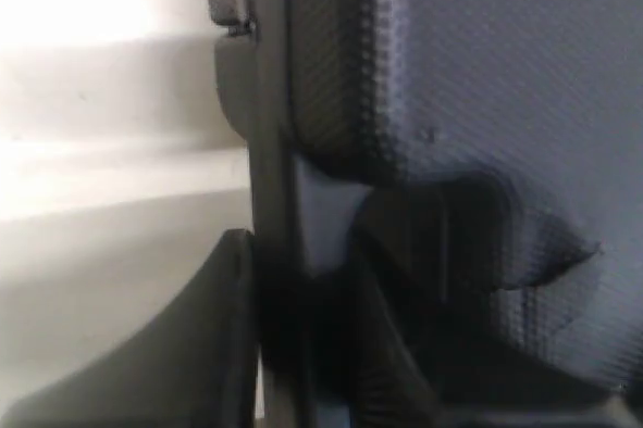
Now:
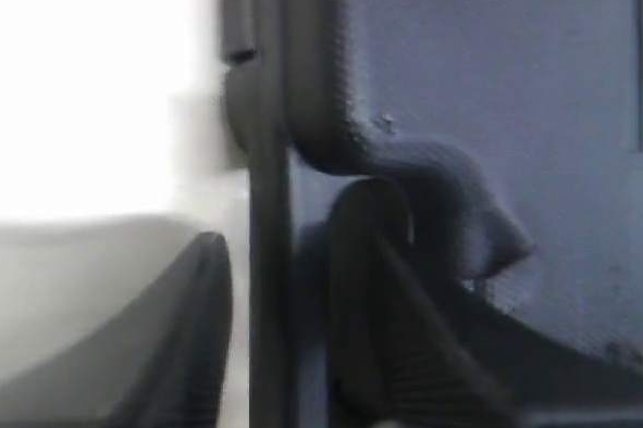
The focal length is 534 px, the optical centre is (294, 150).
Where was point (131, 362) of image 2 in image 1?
on the gripper
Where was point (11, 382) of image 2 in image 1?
on the gripper
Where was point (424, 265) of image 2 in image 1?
on the gripper
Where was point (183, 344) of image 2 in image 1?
on the gripper
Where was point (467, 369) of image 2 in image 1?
on the gripper
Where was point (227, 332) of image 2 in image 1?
on the gripper
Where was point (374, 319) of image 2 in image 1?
on the gripper
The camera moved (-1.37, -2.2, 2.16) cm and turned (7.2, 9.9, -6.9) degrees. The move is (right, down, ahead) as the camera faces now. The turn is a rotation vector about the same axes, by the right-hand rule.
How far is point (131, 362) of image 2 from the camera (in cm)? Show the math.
Match in image 1: it moves with the camera, so can't triangulate
Depth ≈ 6.7 cm
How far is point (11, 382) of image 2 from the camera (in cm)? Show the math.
Match in image 1: it moves with the camera, so can't triangulate
Depth ≈ 6.2 cm
